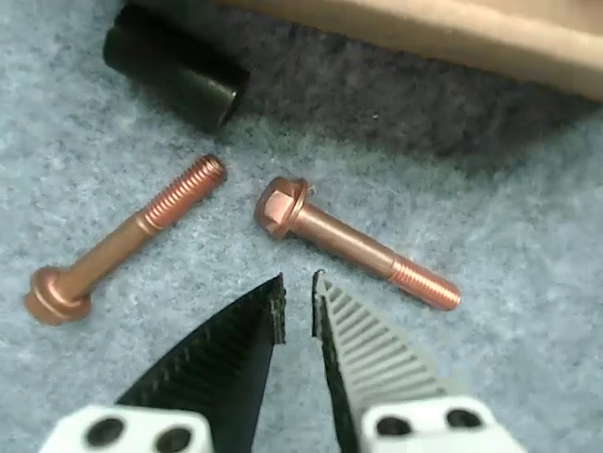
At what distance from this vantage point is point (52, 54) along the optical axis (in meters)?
0.12

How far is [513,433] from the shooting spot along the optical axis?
170 mm

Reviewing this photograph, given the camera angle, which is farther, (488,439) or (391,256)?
(391,256)

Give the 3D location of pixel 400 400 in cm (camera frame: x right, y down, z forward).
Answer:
(1.9, 3.3, 8.1)

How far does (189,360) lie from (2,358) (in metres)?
0.10

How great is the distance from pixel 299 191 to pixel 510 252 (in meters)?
0.08

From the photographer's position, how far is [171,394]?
84 mm

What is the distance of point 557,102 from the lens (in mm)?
129

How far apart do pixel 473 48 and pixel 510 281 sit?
0.10m

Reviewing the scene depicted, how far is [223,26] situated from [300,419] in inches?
5.48

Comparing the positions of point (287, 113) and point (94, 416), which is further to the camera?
point (287, 113)

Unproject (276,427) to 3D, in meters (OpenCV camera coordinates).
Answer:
(-0.010, 0.078, 0.165)

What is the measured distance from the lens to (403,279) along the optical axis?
138 mm

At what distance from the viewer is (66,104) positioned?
0.411 ft

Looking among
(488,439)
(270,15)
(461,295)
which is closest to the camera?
(488,439)

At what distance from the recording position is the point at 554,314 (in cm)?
15.3

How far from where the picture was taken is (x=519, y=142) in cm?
13.3

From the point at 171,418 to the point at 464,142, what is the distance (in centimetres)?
11.1

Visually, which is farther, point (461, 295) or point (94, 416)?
point (461, 295)

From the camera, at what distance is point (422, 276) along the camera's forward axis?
0.14 m

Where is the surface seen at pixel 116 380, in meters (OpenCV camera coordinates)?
(-0.067, 0.056, 0.155)

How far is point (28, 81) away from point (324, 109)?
86 millimetres

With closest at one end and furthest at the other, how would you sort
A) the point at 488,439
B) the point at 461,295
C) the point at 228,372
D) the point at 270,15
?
the point at 488,439, the point at 228,372, the point at 270,15, the point at 461,295
